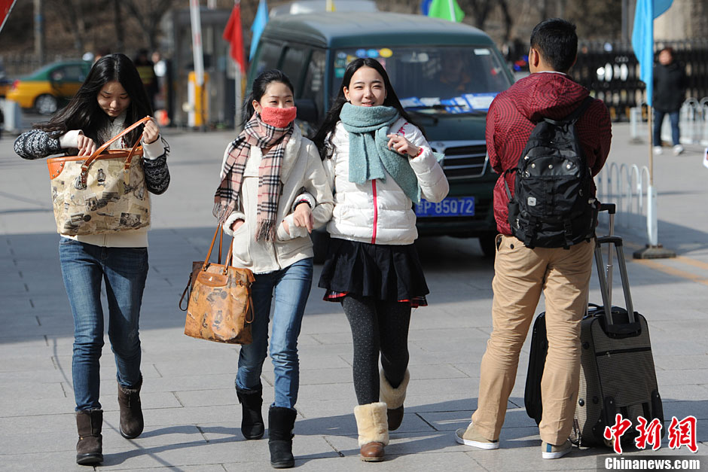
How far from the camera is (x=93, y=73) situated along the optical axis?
439 cm

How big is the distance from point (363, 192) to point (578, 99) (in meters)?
0.95

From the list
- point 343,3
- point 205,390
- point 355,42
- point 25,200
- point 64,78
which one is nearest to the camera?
point 205,390

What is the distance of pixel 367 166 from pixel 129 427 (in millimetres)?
1568

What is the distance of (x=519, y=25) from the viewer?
53.3 metres

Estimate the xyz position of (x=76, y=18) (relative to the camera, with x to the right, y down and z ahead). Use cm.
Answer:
(-1309, -1027, 4931)

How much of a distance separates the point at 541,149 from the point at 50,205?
33.2 ft

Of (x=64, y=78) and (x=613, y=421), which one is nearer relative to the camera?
(x=613, y=421)

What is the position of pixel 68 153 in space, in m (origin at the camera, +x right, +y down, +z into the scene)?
(-1.20, -0.35, 4.41)

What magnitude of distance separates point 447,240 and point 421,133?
642cm

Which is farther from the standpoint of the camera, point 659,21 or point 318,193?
point 659,21

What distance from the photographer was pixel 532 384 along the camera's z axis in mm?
4500

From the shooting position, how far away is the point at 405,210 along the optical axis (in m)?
4.39

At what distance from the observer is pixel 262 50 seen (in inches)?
463

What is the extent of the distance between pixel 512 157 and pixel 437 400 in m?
1.51

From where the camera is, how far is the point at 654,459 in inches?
168

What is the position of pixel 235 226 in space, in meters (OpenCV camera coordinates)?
(-0.49, -0.04, 4.34)

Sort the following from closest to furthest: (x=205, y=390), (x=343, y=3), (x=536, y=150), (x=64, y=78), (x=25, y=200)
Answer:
(x=536, y=150), (x=205, y=390), (x=25, y=200), (x=343, y=3), (x=64, y=78)

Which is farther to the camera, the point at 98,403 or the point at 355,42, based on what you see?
the point at 355,42

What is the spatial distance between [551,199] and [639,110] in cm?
1791

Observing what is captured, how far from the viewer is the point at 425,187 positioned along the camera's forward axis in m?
4.35

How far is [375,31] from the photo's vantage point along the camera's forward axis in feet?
31.3

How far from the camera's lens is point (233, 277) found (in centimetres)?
429
